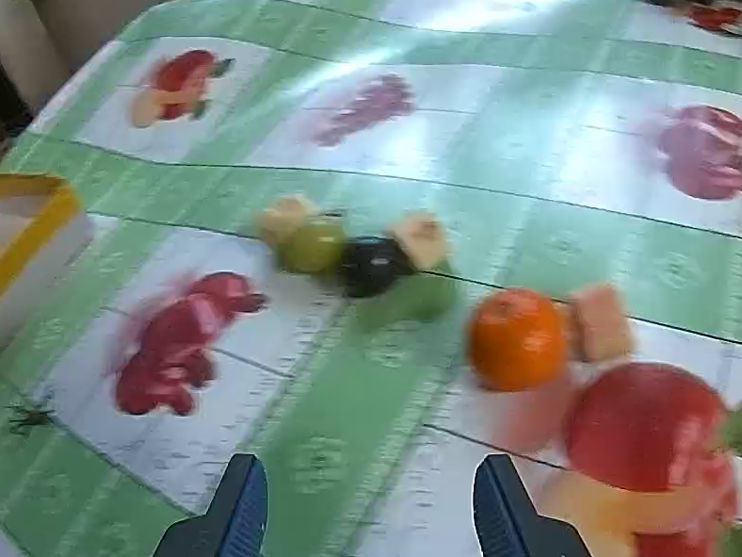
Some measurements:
Query: check: width of the orange located at <515, 337> < 2.1 in? (yes/no)
Result: Yes.
Query: ok so the beige chunk located at <421, 236> and the orange located at <515, 337>, which one is further away from the camera in this shot
Result: The beige chunk.
Query: Give the 3D distance separating the orange located at <515, 337> and the beige chunk located at <421, 236>. Round it.
Result: 3 in.
